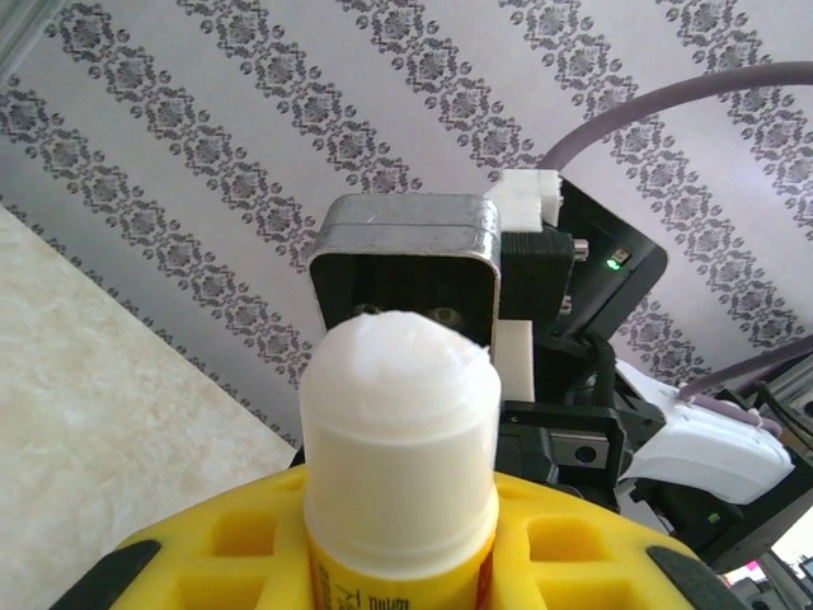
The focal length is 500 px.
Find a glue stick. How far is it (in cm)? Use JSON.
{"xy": [399, 394], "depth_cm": 4.9}
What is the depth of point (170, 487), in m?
0.493
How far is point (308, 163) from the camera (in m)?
0.630
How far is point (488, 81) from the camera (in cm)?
59.9
